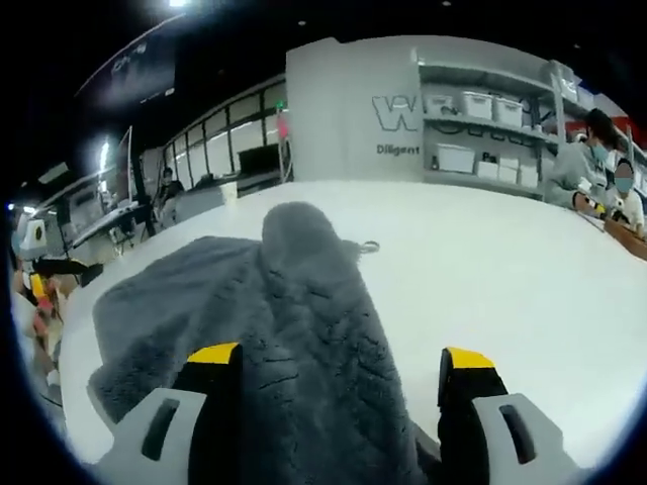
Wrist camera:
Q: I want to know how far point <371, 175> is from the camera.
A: 250 cm
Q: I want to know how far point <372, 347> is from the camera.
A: 12 cm
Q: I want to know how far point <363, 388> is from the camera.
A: 10 cm
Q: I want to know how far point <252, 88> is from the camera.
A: 275 cm
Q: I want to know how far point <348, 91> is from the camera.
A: 208 cm
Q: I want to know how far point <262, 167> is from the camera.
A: 285 cm
